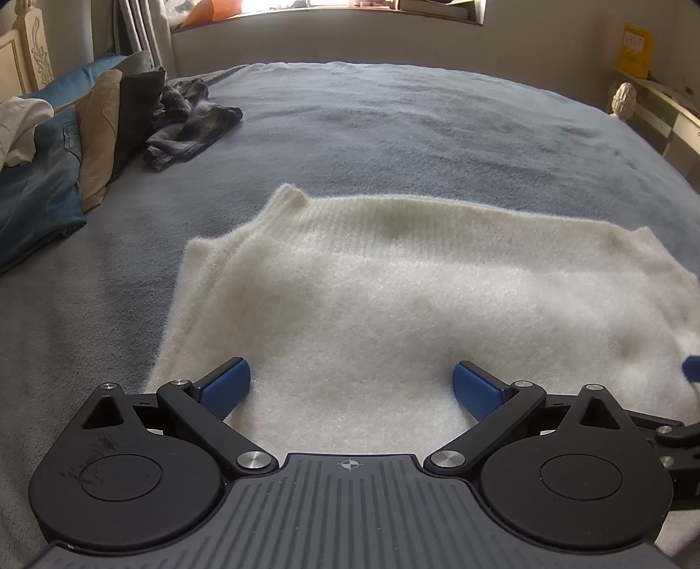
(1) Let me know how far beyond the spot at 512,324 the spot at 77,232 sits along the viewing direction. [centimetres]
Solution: about 10.8 centimetres
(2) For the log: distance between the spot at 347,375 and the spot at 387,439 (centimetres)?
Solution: about 3.4 centimetres
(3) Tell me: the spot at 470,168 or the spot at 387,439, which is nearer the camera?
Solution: the spot at 387,439
